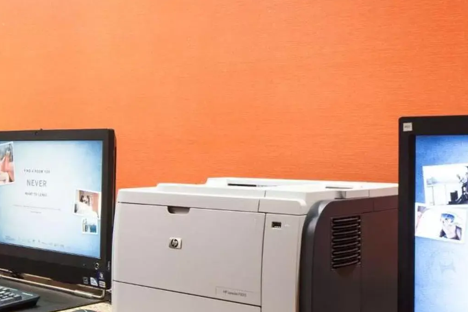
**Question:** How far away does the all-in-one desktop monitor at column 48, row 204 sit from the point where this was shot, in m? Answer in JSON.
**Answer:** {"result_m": 2.57}

